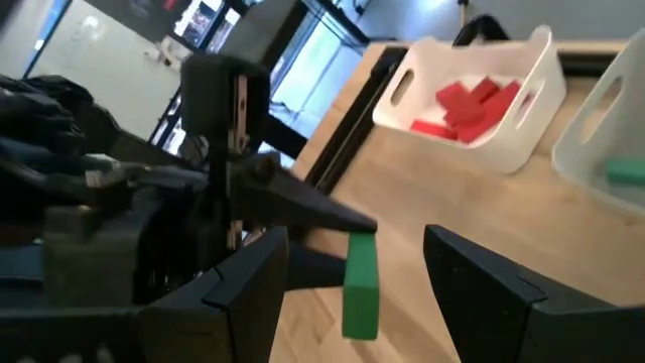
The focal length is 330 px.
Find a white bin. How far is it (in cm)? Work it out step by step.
Position in the image: (437, 65)
Endpoints: (407, 54), (556, 112)
Apparent size = sqrt((556 - 407)^2 + (112 - 54)^2) = 160 px
True size ≈ 20.6 cm
Distance from the camera = focal length * true size / apparent size = 330 * 20.6 / 160 = 42.5 cm
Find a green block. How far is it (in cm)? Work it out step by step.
Position in the image: (361, 268)
Endpoints: (344, 286), (378, 286)
Apparent size = 378 - 344 = 34 px
True size ≈ 1.3 cm
Distance from the camera = focal length * true size / apparent size = 330 * 1.3 / 34 = 12.6 cm
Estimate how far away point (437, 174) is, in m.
0.439
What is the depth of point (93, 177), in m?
0.134
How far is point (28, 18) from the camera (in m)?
2.329
